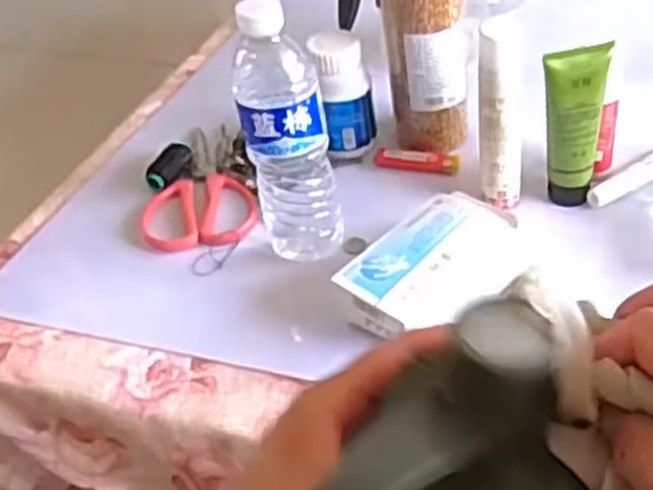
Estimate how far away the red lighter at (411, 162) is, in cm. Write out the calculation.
Edges: (374, 159), (459, 165)
Real span ≈ 8.0 cm
Span in the image = sqrt((459 - 374)^2 + (165 - 159)^2) = 85 px
Focal length ≈ 840 px
Depth = focal length * real span / span in the image = 840 * 8.0 / 85 = 79.1 cm
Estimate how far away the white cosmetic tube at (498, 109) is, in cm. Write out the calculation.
Edges: (500, 14), (500, 207)
Real span ≈ 15.6 cm
Span in the image = 207 - 14 = 193 px
Depth = focal length * real span / span in the image = 840 * 15.6 / 193 = 67.9 cm
